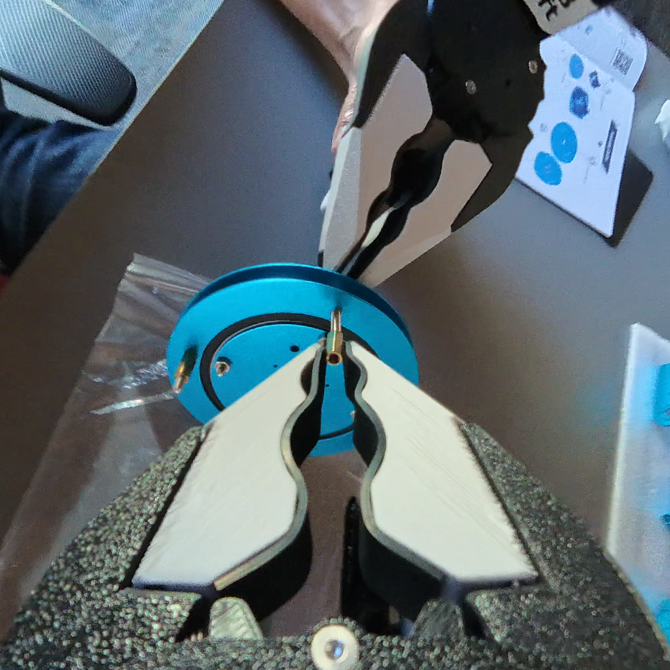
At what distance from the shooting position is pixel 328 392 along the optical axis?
0.18 m

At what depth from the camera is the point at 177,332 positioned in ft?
0.58

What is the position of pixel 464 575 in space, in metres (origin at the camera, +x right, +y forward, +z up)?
(0.020, 0.059, -0.038)

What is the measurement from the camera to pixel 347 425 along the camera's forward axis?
0.20 m

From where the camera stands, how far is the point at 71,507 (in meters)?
0.20

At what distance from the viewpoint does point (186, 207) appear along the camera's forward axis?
27.8cm

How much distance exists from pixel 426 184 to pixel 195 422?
0.17 m

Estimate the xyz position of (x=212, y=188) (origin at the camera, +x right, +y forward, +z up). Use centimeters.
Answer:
(-8.2, 28.9, 9.4)

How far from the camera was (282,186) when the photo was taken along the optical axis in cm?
30.7

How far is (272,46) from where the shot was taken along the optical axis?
34.6cm

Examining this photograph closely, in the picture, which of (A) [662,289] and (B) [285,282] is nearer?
(B) [285,282]

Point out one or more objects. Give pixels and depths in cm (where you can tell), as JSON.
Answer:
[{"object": "clear plastic bag", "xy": [126, 360]}, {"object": "small brass standoff", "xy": [333, 347]}, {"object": "blue disc", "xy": [269, 302], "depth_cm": 16.9}]

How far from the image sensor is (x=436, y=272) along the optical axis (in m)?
0.33

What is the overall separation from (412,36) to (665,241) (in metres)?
0.40

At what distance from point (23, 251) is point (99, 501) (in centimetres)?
27.3

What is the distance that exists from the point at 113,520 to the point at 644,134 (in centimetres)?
61.5
